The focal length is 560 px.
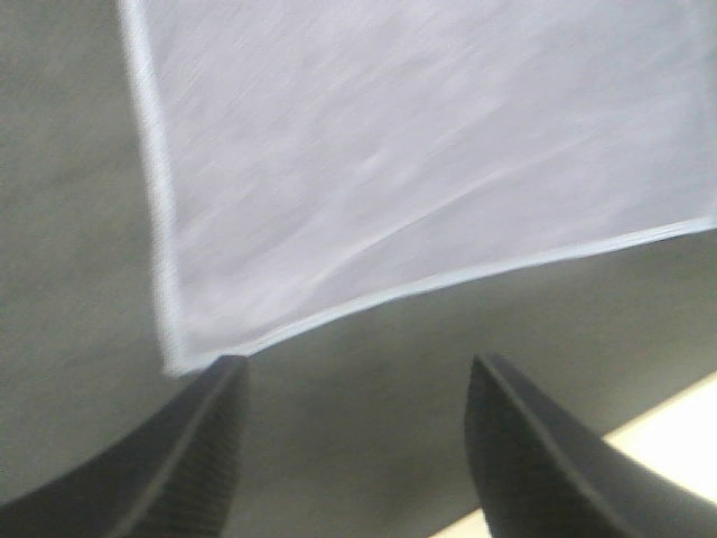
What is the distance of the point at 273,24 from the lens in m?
0.205

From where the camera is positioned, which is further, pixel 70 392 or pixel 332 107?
pixel 332 107

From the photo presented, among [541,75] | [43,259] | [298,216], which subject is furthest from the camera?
[541,75]

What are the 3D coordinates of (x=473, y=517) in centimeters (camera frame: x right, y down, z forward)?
(4.7, 11.0, 23.3)

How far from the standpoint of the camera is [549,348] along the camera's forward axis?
259 mm

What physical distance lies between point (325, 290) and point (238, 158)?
0.057 metres

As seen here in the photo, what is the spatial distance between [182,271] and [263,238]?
30 mm

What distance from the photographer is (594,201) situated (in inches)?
11.20

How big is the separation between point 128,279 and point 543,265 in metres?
0.182

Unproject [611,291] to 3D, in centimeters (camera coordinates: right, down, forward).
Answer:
(12.6, 2.1, 28.2)

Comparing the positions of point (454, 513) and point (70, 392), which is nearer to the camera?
point (70, 392)

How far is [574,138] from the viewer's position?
0.924 ft

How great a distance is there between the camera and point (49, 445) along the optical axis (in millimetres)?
159

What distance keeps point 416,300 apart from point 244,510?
0.320 feet

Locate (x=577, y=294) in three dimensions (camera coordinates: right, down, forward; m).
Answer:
(0.105, 0.021, 0.271)

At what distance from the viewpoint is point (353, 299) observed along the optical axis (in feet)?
0.697

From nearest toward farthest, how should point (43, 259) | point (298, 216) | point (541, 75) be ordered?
point (43, 259), point (298, 216), point (541, 75)

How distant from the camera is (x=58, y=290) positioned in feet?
0.531

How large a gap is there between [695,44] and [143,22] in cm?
31.1

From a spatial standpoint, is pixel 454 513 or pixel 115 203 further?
pixel 454 513

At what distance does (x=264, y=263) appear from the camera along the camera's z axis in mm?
197

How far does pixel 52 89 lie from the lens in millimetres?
164

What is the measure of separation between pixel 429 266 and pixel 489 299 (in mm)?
34
